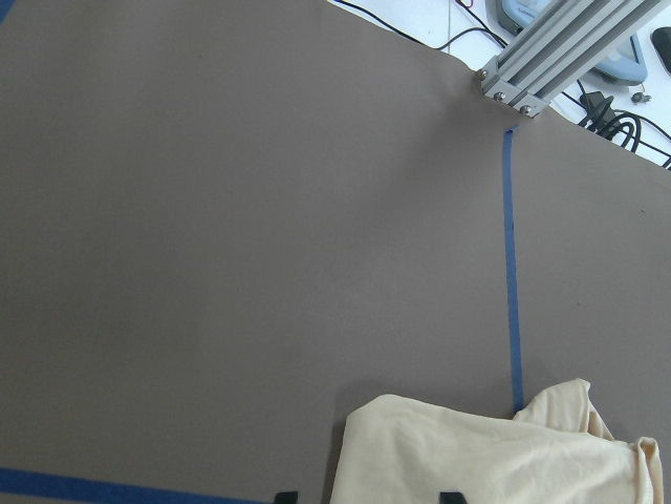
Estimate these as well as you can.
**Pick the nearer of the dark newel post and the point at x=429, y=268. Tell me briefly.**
I don't see a dark newel post.

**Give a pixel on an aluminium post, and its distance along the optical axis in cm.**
x=524, y=63, 43.2 cm

